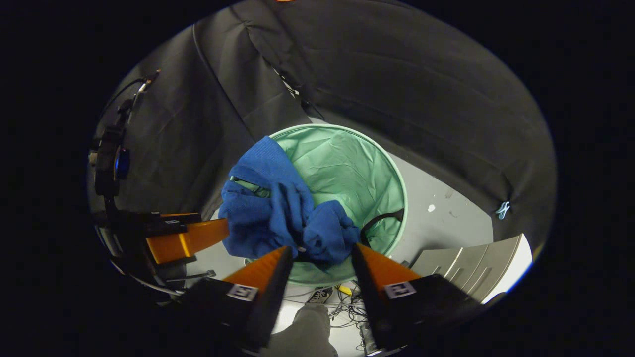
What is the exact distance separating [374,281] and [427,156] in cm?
73.9

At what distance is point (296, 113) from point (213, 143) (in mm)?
463

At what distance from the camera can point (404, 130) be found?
0.586 metres

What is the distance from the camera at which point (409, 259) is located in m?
0.549

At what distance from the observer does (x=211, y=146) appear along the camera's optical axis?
64.9 centimetres

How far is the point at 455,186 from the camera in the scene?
1.979ft

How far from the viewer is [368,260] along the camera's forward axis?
0.371 feet

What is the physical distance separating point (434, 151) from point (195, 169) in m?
1.182

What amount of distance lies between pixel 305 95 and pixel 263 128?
0.294m

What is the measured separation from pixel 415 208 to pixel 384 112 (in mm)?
502

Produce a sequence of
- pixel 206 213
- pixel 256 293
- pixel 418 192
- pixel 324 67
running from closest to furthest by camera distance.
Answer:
pixel 256 293, pixel 324 67, pixel 418 192, pixel 206 213

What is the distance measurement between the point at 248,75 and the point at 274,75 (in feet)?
0.431

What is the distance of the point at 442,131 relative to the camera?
464 millimetres

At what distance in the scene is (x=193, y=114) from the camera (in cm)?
48.1

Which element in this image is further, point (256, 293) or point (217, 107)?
point (217, 107)

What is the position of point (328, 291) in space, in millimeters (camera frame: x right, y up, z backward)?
(36, -476, -475)

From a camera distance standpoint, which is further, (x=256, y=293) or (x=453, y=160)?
(x=453, y=160)

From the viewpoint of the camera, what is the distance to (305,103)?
0.765 meters

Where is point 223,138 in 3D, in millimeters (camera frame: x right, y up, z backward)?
(-471, 250, -664)

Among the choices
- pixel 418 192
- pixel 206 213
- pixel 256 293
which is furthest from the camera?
pixel 206 213

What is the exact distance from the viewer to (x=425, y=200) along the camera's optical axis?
2.081 feet

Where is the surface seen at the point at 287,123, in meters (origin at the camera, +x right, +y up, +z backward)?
(-0.162, 0.354, -0.777)

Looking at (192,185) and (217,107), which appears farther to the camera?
(192,185)
